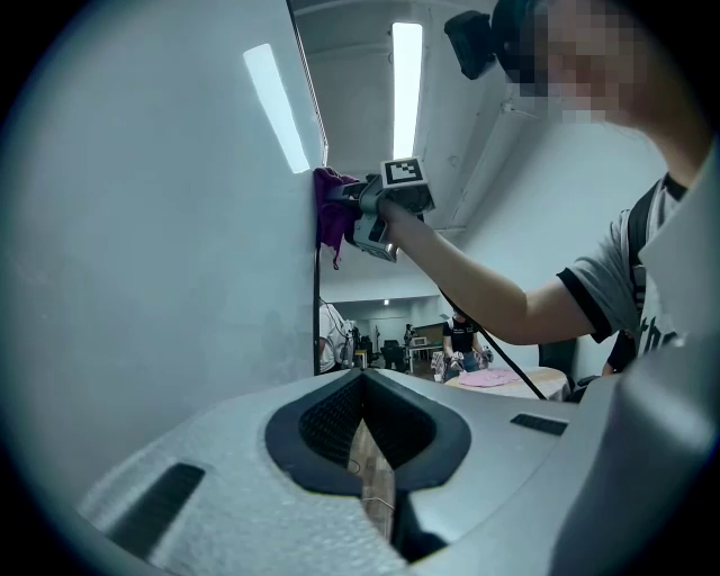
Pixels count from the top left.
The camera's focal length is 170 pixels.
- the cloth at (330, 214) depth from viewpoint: 29.5 cm.
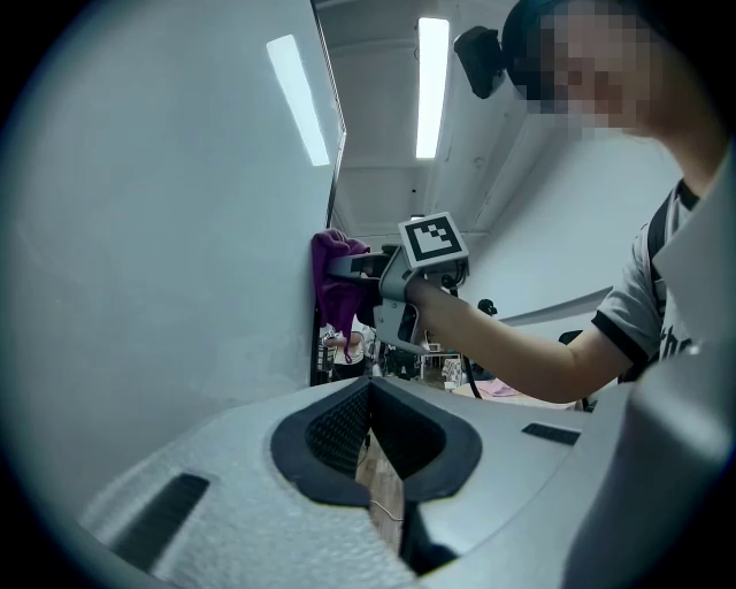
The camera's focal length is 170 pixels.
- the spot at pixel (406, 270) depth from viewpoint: 18.1 cm.
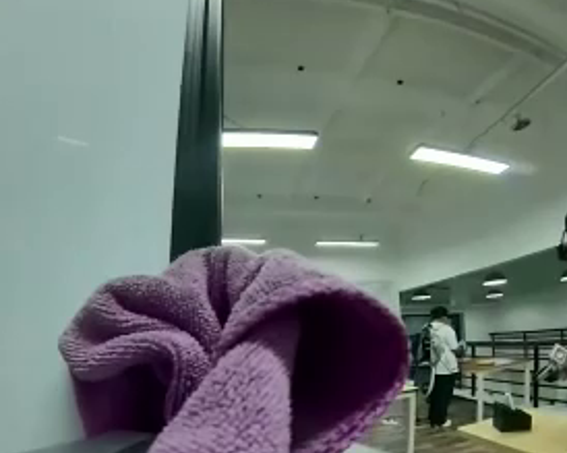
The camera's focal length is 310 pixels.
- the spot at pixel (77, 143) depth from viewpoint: 12.7 cm.
